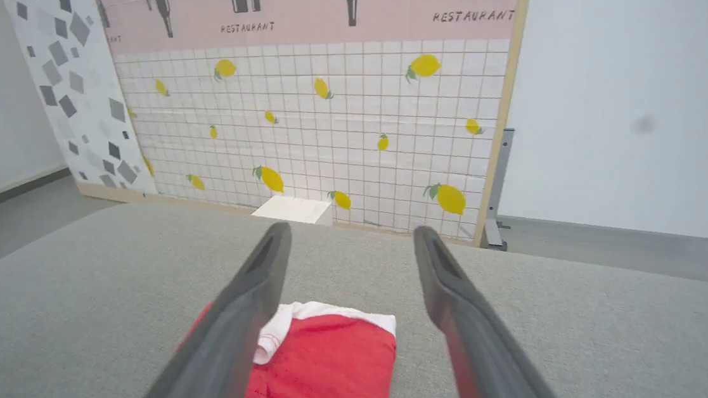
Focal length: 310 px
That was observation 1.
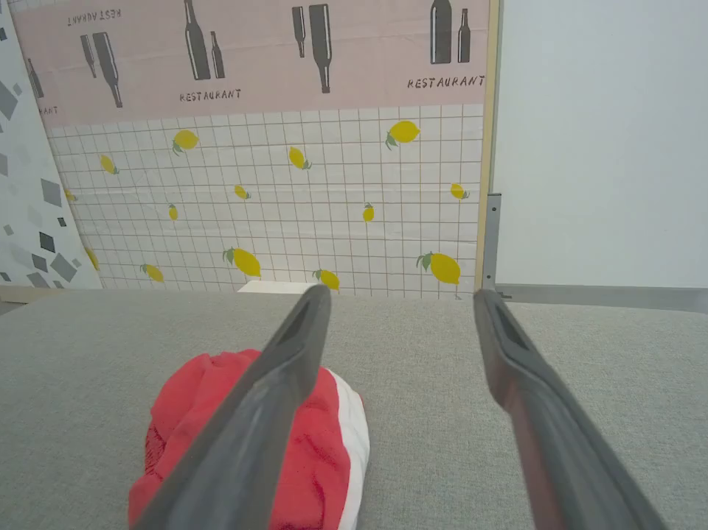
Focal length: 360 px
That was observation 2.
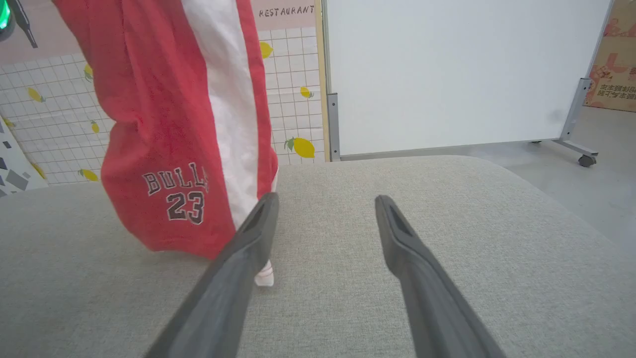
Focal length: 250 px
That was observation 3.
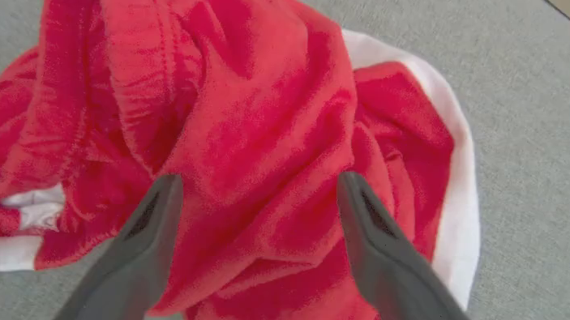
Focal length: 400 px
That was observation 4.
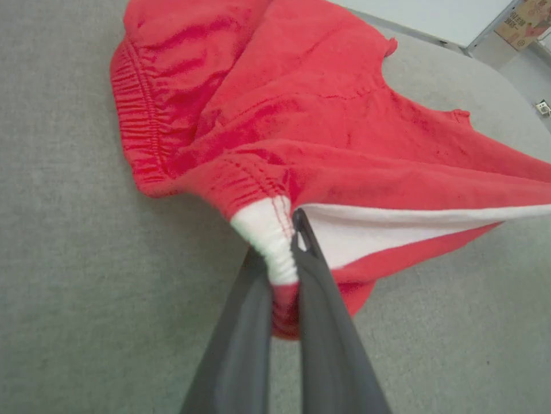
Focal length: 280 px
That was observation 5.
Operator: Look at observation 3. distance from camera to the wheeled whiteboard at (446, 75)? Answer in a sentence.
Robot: The wheeled whiteboard at (446, 75) lies at roughly 986 millimetres from the camera.
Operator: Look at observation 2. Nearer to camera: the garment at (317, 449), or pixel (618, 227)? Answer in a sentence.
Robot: Between pixel (618, 227) and the garment at (317, 449), the nearer to the camera turns out to be the garment at (317, 449).
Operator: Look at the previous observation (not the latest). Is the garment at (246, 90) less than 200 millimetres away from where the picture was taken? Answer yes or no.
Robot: Yes.
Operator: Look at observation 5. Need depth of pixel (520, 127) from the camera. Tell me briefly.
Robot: Pixel (520, 127) sits 397 millimetres from the camera.
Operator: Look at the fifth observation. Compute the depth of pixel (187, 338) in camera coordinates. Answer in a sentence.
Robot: The estimated depth of pixel (187, 338) from the camera is 123 millimetres.
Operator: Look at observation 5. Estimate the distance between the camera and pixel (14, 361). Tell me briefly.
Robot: Pixel (14, 361) lies at roughly 98 millimetres from the camera.
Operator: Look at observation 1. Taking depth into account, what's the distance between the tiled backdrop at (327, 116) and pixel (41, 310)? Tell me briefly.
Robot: The tiled backdrop at (327, 116) and pixel (41, 310) are 742 millimetres apart.
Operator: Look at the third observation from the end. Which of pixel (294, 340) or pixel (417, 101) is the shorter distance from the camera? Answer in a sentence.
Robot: Of pixel (294, 340) and pixel (417, 101), the camera is closer to pixel (294, 340).
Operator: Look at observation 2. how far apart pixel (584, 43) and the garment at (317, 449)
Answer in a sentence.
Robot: The actual distance between pixel (584, 43) and the garment at (317, 449) is close to 1040 millimetres.
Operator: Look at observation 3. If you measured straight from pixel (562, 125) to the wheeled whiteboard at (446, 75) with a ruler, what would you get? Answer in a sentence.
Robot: The real-world distance between pixel (562, 125) and the wheeled whiteboard at (446, 75) is approximately 635 millimetres.
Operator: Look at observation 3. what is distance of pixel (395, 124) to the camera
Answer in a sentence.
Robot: From where the picture was taken, pixel (395, 124) is about 1081 millimetres away.
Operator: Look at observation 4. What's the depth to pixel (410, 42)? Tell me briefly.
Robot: The depth of pixel (410, 42) is 235 millimetres.
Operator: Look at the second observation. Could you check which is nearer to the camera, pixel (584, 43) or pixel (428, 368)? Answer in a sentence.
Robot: Between pixel (584, 43) and pixel (428, 368), the one closer to the camera is pixel (428, 368).
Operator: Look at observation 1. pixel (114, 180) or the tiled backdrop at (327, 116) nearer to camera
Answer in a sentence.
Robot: From the camera's viewpoint, the closer of pixel (114, 180) and the tiled backdrop at (327, 116) is the tiled backdrop at (327, 116).
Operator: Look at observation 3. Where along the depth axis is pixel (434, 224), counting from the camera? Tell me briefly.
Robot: The z-distance from the camera to pixel (434, 224) is 290 millimetres.
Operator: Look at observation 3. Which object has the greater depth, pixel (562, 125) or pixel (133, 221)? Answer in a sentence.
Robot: Between pixel (562, 125) and pixel (133, 221), the one lying at greater depth is pixel (562, 125).
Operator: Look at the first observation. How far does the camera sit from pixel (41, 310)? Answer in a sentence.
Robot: Seen from the camera, pixel (41, 310) lies at a depth of 326 millimetres.
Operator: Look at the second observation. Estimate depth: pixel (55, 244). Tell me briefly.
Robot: The distance from the camera to pixel (55, 244) is 1293 millimetres.
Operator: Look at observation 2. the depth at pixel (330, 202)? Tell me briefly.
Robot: From the lens, pixel (330, 202) is about 981 millimetres away.
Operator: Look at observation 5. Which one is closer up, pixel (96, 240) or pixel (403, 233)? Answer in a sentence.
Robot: Of pixel (96, 240) and pixel (403, 233), the lower depth value goes to pixel (96, 240).
